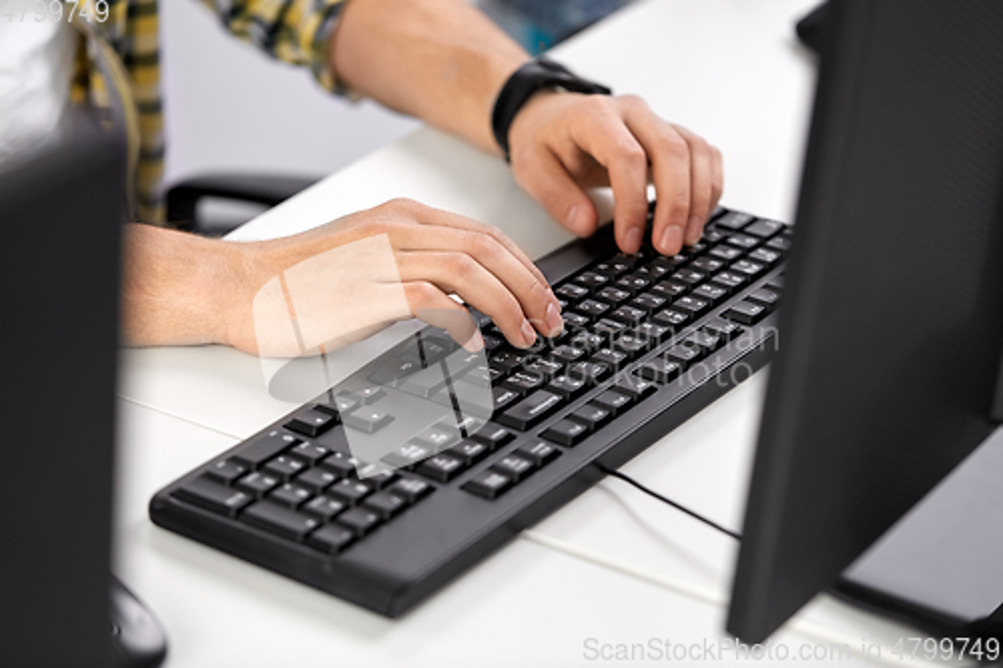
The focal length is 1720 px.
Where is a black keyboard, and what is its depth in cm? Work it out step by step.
Pixel: (500, 450)
Endpoints: (229, 552), (783, 269)
Size in pixels = √((783 − 229)² + (552 − 269)²) = 622 px
Physical size ≈ 29.5 cm
Depth = focal length × physical size / size in pixels = 1720 × 29.5 / 622 = 81.6 cm
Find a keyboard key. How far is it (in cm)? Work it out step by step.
Pixel: (213, 496)
Endpoints: (175, 490), (249, 502)
Size in pixels = √((249 − 175)² + (502 − 490)²) = 75 px
Physical size ≈ 3.4 cm
Depth = focal length × physical size / size in pixels = 1720 × 3.4 / 75 = 78.0 cm
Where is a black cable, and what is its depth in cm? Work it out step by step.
Pixel: (666, 500)
Endpoints: (594, 462), (741, 538)
Size in pixels = √((741 − 594)² + (538 − 462)²) = 165 px
Physical size ≈ 7.9 cm
Depth = focal length × physical size / size in pixels = 1720 × 7.9 / 165 = 82.4 cm
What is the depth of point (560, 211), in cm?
106.5
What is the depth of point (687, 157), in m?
1.05
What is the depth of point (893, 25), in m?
0.59
